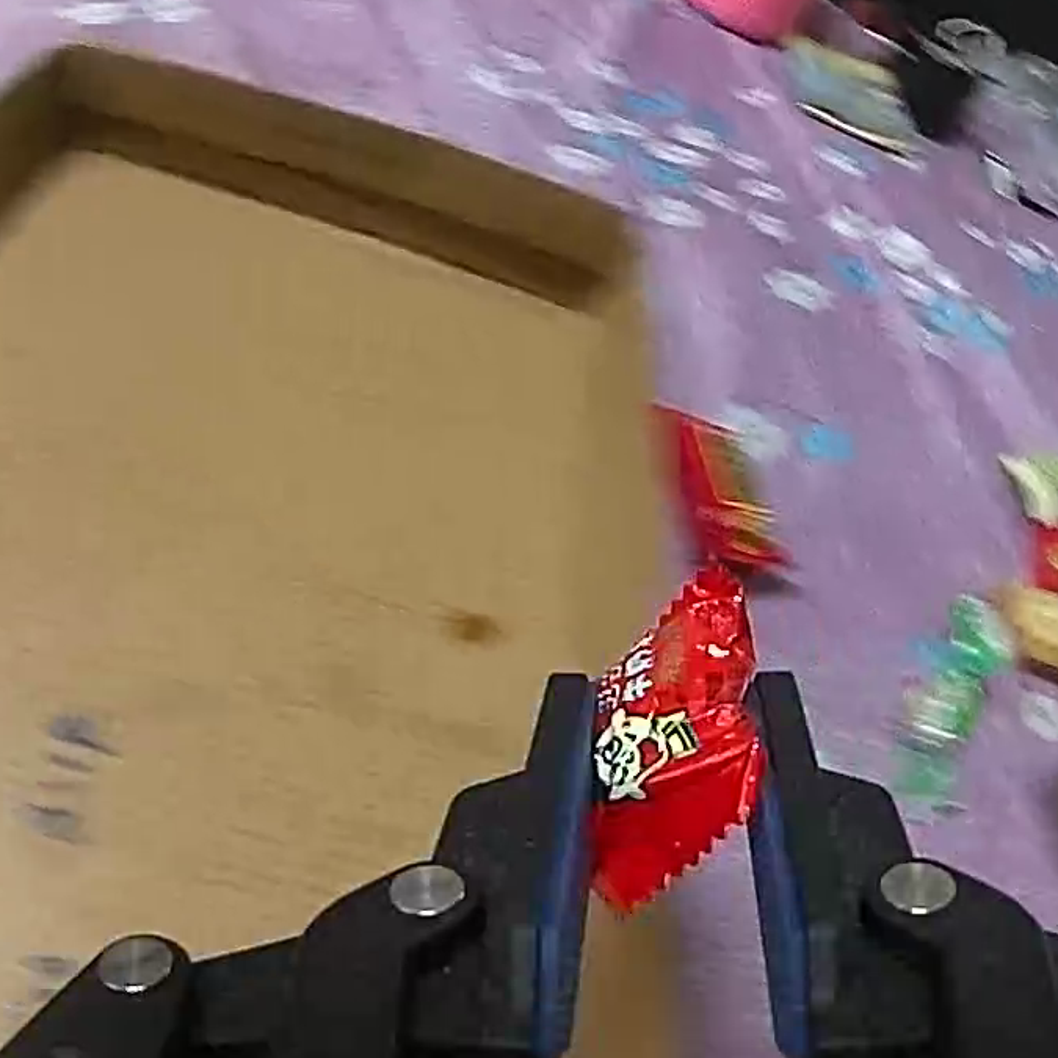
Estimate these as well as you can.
For my lab report, what is the width of the red candy packet seen at <676, 743>?
2.0 cm.
Who is nearer to the camera, the cardboard box or the red snack bar seen at <728, 524>?
The cardboard box.
So how far away from us is the red candy packet seen at <676, 743> in this picture?
11.1 cm.
